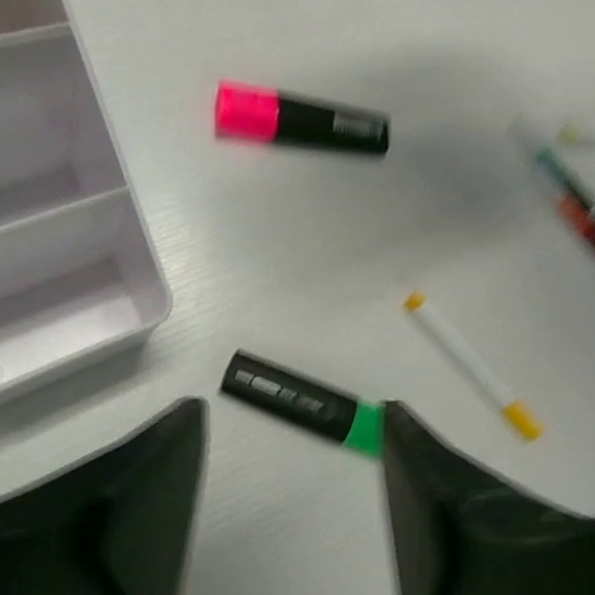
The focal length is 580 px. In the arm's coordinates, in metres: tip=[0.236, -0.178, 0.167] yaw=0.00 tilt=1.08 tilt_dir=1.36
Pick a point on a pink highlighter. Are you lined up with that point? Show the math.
Pink highlighter: pixel (258, 114)
Going straight down, the gripper lands at: (187, 423)
Error right in the picture ≈ 0.028 m
Error up in the picture ≈ 0.169 m
Picture right, in the arm's axes = (cos(yaw), sin(yaw)) = (cos(0.00), sin(0.00)) = (1.000, 0.000)
Picture up, in the arm's axes = (-sin(yaw), cos(yaw)) = (0.000, 1.000)
Move = error right × picture right + error up × picture up = 0.028 × (1.000, 0.000) + 0.169 × (0.000, 1.000) = (0.028, 0.169) m
Goal = tip + move = (0.236, -0.178) + (0.028, 0.169) = (0.264, -0.009) m
Distance to move = √(0.028² + 0.169²) = 0.171 m
Lined up (within 0.02 m)? 0.171 ≥ 0.02, so no
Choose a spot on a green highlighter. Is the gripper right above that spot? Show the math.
Green highlighter: pixel (303, 401)
Going straight down, the gripper lands at: (187, 423)
Error right in the picture ≈ 0.057 m
Error up in the picture ≈ 0.012 m
Picture right, in the arm's axes = (cos(yaw), sin(yaw)) = (cos(0.00), sin(0.00)) = (1.000, 0.000)
Picture up, in the arm's axes = (-sin(yaw), cos(yaw)) = (0.000, 1.000)
Move = error right × picture right + error up × picture up = 0.057 × (1.000, 0.000) + 0.012 × (0.000, 1.000) = (0.057, 0.012) m
Goal = tip + move = (0.236, -0.178) + (0.057, 0.012) = (0.293, -0.166) m
Distance to move = √(0.057² + 0.012²) = 0.058 m
Lined up (within 0.02 m)? 0.058 ≥ 0.02, so no
